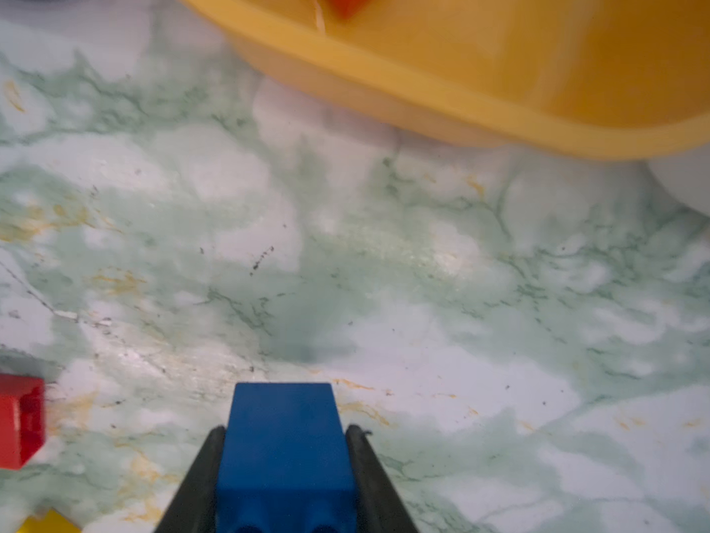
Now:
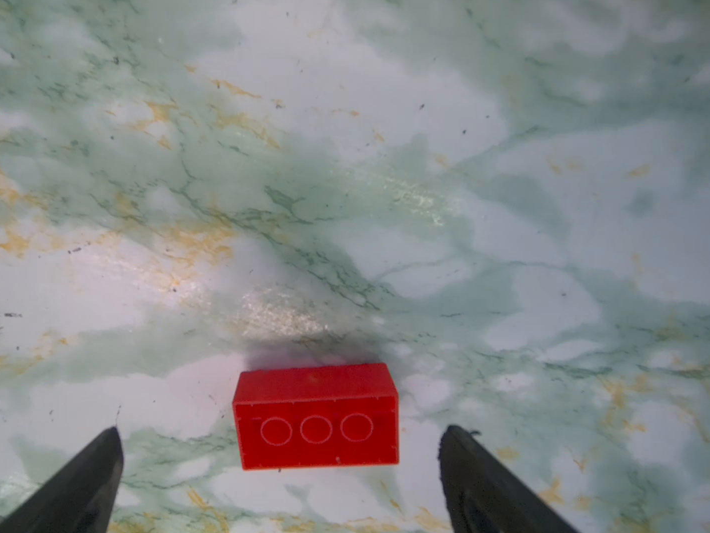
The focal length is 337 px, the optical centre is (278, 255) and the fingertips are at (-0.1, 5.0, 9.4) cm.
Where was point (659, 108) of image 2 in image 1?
[701, 376]
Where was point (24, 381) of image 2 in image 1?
out of view
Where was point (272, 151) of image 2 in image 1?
[383, 426]
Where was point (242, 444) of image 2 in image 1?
out of view
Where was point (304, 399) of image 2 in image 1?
out of view
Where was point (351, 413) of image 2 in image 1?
out of view
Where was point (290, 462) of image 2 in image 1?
out of view
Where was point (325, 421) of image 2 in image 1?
out of view
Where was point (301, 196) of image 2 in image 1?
[409, 459]
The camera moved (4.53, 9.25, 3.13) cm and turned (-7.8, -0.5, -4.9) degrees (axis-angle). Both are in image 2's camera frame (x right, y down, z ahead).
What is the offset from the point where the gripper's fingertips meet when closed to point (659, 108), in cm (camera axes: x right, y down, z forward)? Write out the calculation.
In image 1: (701, 376)
Lens distortion: small
Corrected for the turn = (701, 376) rotated by (7.8, 0.5, 4.9) degrees = (680, 361)
Disparity in y = 361 - 108 = 253 px
Pixels from centre = 361 - 255 = 106 px
Depth = (focal length · move down - pixels from centre · move ahead) / disparity = (337 · 9.25 - 106 · 3.13) / 253 = (3117.25 - 331.78) / 253 = 2785.47 / 253 = 11.0 cm
Right of the camera ≈ 12.5 cm
Down from the camera ≈ -4.6 cm
From the fingertips = (right, down, depth) - fingertips = (12.5, -4.6, 11.0) - (-0.1, 5.0, 9.4) = (12.6, -9.6, 1.6) cm
Between the fingers? no
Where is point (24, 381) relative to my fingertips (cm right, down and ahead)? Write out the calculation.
In image 1: out of view, so can't triangulate
Depth ≈ 16.3 cm
Right of the camera ≈ -12.4 cm
Down from the camera ≈ 5.7 cm
From the fingertips = (right, down, depth) - fingertips = (-12.4, 5.7, 16.3) - (-0.1, 5.0, 9.4) = (-12.3, 0.7, 6.9) cm
Between the fingers? no
